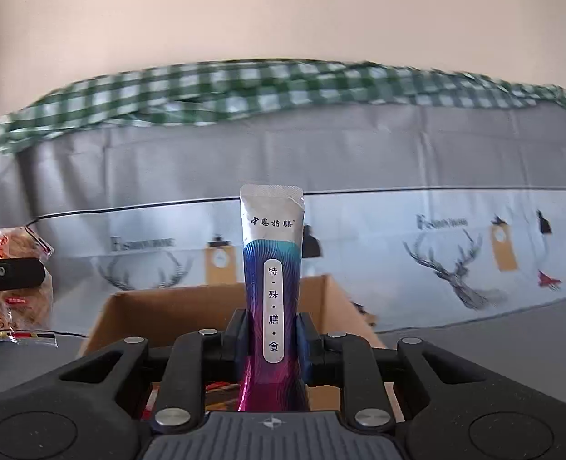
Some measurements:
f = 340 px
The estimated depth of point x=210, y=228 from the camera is 63.3 cm.
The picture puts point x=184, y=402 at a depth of 5.9 cm.
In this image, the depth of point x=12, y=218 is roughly 51.3 cm.
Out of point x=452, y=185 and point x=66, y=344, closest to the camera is point x=66, y=344.
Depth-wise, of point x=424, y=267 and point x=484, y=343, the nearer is point x=484, y=343.
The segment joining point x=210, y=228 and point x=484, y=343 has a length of 52.9 cm.
